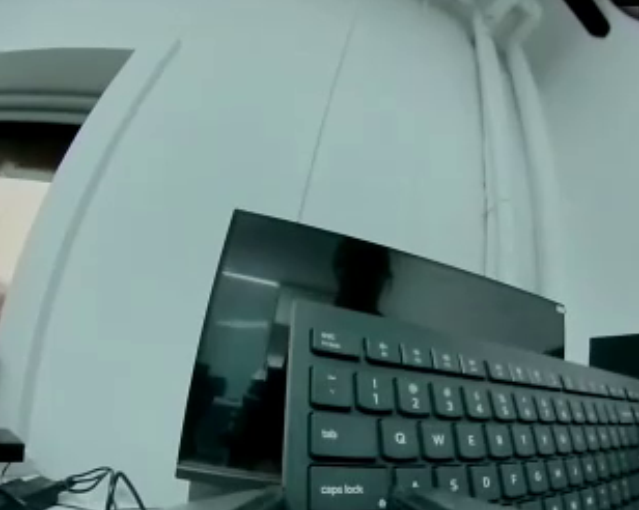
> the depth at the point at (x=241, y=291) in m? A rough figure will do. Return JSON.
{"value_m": 0.40}
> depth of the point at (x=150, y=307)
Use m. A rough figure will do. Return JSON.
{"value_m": 0.57}
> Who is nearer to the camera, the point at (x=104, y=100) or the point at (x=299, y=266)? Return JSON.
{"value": "point at (x=299, y=266)"}
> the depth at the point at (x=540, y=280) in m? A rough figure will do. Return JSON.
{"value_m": 0.81}
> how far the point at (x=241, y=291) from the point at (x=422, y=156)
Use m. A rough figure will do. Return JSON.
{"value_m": 0.73}
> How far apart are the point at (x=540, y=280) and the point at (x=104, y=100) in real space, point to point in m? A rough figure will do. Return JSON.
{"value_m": 1.27}
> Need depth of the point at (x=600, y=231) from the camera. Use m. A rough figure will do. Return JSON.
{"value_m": 0.90}
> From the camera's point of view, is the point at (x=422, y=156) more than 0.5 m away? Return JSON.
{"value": true}
